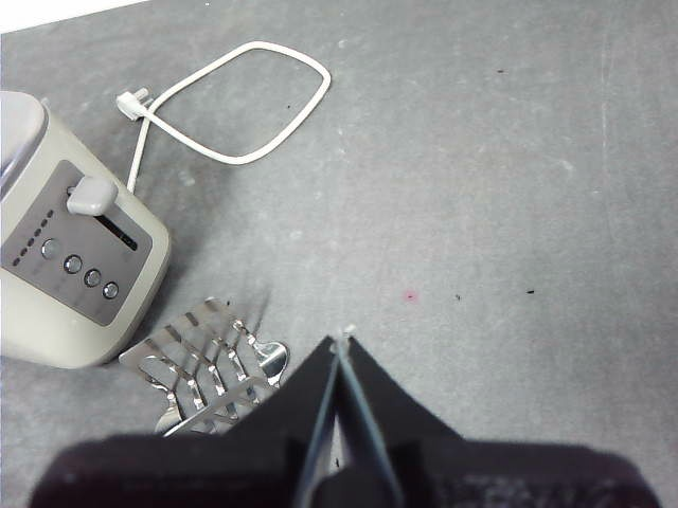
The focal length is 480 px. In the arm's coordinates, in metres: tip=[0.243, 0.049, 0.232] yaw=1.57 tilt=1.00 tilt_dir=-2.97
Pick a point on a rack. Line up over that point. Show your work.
Rack: pixel (207, 365)
Where the gripper would land: (427, 481)
Error right in the picture ≈ -0.168 m
Error up in the picture ≈ 0.088 m
Picture right, in the arm's axes = (cos(yaw), sin(yaw)) = (cos(1.57), sin(1.57)) = (0.001, 1.000)
Picture up, in the arm's axes = (-sin(yaw), cos(yaw)) = (-1.000, 0.001)
Move = error right * picture right + error up * picture up = -0.168 * (0.001, 1.000) + 0.088 * (-1.000, 0.001) = (-0.088, -0.168) m
Goal = tip + move = (0.243, 0.049) + (-0.088, -0.168) = (0.155, -0.119) m
Distance to move = sqrt((-0.088)^2 + (-0.168)^2) = 0.190 m
Lined up already (within 0.02 m)? 0.190 >= 0.02, so no
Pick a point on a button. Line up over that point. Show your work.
Button: pixel (73, 265)
Where the gripper would land: (427, 481)
Error right in the picture ≈ -0.224 m
Error up in the picture ≈ 0.127 m
Picture right, in the arm's axes = (cos(yaw), sin(yaw)) = (cos(1.57), sin(1.57)) = (0.001, 1.000)
Picture up, in the arm's axes = (-sin(yaw), cos(yaw)) = (-1.000, 0.001)
Move = error right * picture right + error up * picture up = -0.224 * (0.001, 1.000) + 0.127 * (-1.000, 0.001) = (-0.127, -0.224) m
Goal = tip + move = (0.243, 0.049) + (-0.127, -0.224) = (0.116, -0.175) m
Distance to move = sqrt((-0.127)^2 + (-0.224)^2) = 0.257 m
Lined up already (within 0.02 m)? 0.257 >= 0.02, so no
